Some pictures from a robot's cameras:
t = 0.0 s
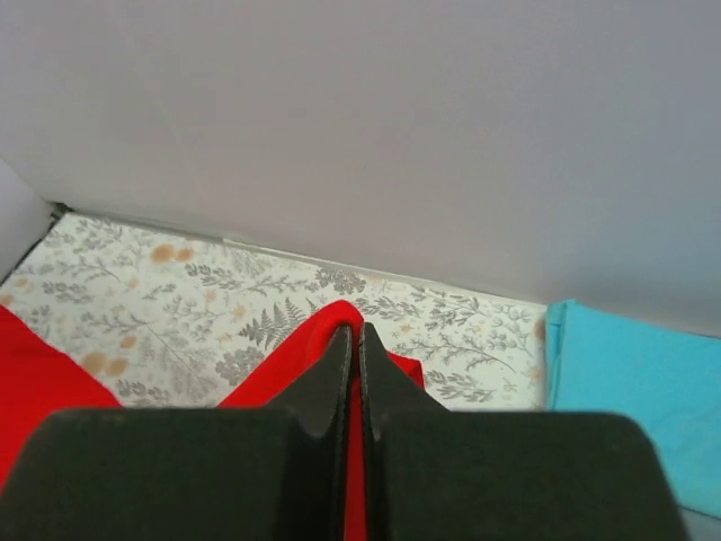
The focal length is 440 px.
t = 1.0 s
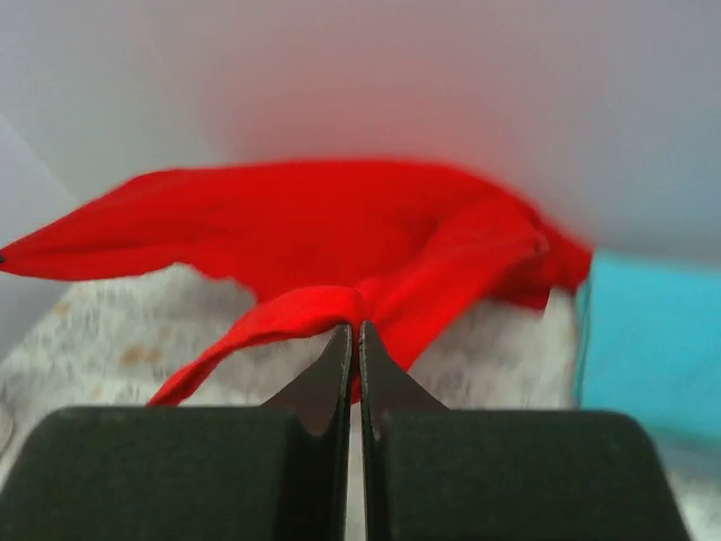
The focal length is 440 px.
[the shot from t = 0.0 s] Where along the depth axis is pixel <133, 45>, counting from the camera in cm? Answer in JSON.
{"value_cm": 48.9}
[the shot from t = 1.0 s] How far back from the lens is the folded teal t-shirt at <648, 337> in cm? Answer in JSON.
{"value_cm": 44.5}
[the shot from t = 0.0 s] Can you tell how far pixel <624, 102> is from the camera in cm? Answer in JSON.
{"value_cm": 37.7}
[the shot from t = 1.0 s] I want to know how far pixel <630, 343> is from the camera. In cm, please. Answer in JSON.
{"value_cm": 44.6}
